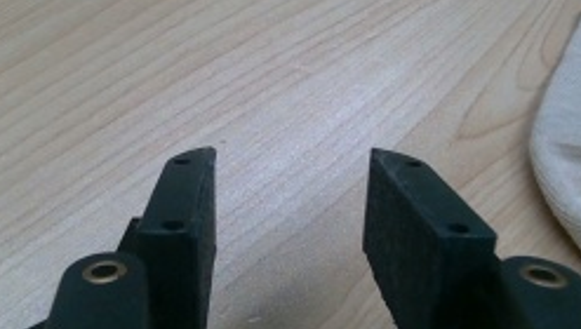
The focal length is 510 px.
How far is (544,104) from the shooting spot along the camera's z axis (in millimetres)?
166

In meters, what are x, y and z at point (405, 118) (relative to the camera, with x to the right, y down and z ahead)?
(0.036, -0.015, 0.165)

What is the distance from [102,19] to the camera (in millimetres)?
181

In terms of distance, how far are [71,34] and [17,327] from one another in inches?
4.08

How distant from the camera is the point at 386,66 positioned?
17.7 centimetres

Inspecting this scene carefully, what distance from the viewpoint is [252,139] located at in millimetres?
157

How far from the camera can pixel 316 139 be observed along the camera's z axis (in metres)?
0.16

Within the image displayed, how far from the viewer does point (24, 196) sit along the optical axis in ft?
0.46

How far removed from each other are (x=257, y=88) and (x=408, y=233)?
0.10m

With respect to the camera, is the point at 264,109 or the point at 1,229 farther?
the point at 264,109

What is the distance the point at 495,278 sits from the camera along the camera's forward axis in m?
0.07

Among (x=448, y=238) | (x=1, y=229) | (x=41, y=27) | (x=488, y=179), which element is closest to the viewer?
(x=448, y=238)

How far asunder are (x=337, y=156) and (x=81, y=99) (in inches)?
3.32

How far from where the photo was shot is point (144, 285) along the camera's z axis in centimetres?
6.6

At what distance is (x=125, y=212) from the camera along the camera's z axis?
141mm

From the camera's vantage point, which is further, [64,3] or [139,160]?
[64,3]

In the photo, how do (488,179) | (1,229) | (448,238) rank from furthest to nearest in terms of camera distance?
(488,179), (1,229), (448,238)

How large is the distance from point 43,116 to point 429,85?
0.414 ft

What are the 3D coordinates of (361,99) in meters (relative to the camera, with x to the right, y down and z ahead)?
(0.022, -0.021, 0.169)

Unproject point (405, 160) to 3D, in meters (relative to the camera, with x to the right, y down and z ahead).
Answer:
(0.022, -0.001, 0.099)

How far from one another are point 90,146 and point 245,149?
4.8cm

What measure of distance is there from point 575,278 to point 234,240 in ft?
0.28

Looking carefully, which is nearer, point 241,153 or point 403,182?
point 403,182
